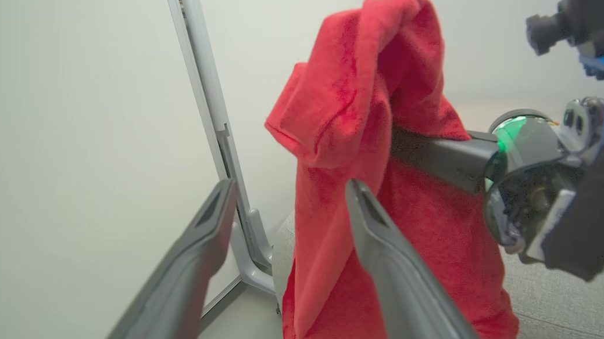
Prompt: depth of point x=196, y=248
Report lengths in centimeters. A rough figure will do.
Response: About 8 cm

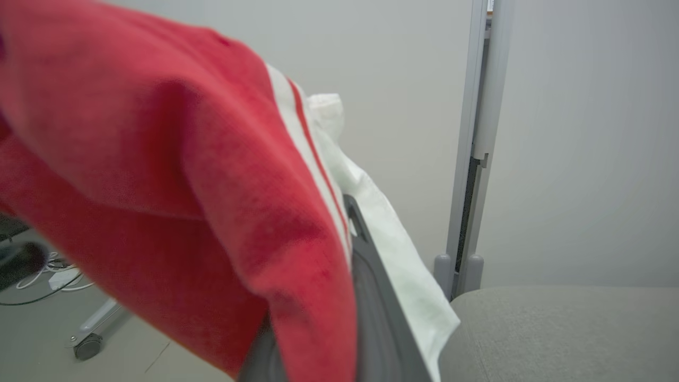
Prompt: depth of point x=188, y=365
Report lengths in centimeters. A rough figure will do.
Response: About 65 cm

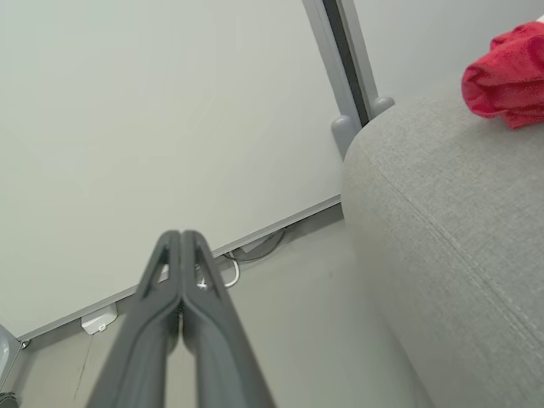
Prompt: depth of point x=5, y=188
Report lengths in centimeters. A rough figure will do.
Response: About 67 cm

